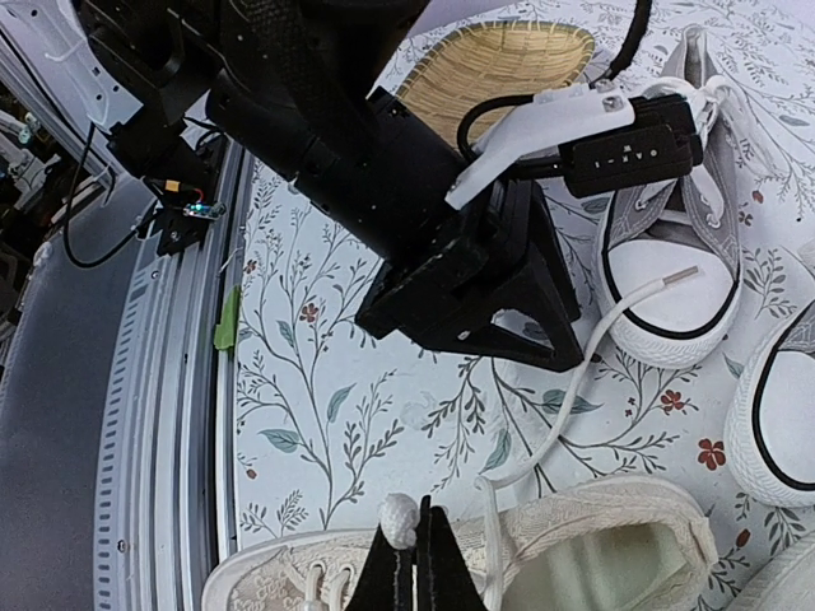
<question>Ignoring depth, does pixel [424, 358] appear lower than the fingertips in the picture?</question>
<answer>No</answer>
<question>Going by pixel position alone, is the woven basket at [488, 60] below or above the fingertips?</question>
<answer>Above</answer>
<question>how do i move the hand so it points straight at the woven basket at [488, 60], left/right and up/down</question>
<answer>Right by 81 millimetres, up by 144 millimetres</answer>
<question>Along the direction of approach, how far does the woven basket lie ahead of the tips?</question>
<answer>396 millimetres</answer>
